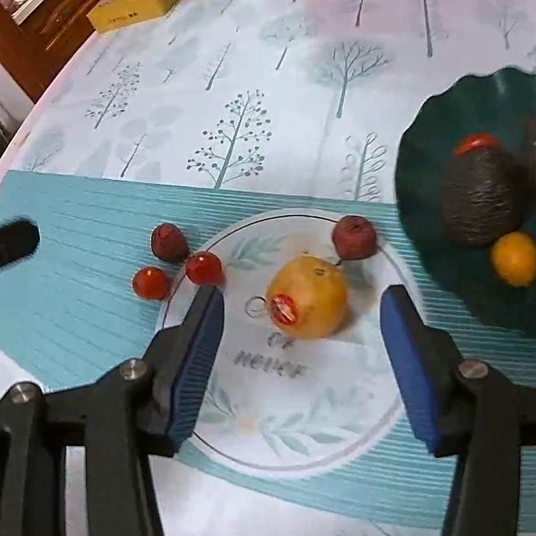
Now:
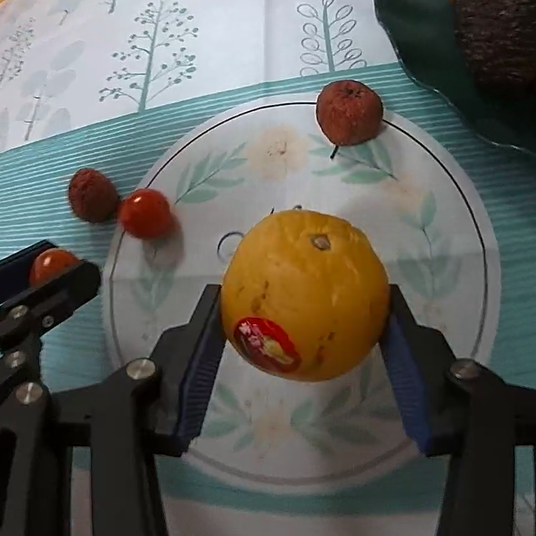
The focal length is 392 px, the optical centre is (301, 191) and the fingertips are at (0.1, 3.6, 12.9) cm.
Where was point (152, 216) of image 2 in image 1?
[208, 271]
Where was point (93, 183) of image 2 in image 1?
[172, 235]
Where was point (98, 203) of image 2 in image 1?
[172, 249]
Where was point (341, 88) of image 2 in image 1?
[351, 222]
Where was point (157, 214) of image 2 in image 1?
[212, 271]
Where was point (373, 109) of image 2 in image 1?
[369, 242]
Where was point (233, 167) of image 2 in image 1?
[270, 252]
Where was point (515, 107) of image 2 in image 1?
[471, 259]
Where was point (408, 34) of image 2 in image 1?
[414, 186]
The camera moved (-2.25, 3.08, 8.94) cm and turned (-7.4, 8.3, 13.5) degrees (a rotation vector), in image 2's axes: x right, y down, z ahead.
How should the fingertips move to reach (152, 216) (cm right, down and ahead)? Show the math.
Same point in image 1: (208, 271)
Lens distortion: too large to triangulate
Depth ≈ 18.4 cm
Right of the camera ≈ -7.4 cm
Down from the camera ≈ 1.2 cm
From the fingertips = (right, down, depth) - fingertips = (-7.4, 1.2, 18.4) - (0.1, 3.6, 12.9) = (-7.5, -2.4, 5.5) cm
Between the fingers? no
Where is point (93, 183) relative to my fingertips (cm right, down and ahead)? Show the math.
Same point in image 1: (172, 235)
Lens distortion: too large to triangulate
Depth ≈ 19.4 cm
Right of the camera ≈ -11.5 cm
Down from the camera ≈ -0.4 cm
From the fingertips = (right, down, depth) - fingertips = (-11.5, -0.4, 19.4) - (0.1, 3.6, 12.9) = (-11.6, -4.0, 6.5) cm
Between the fingers? no
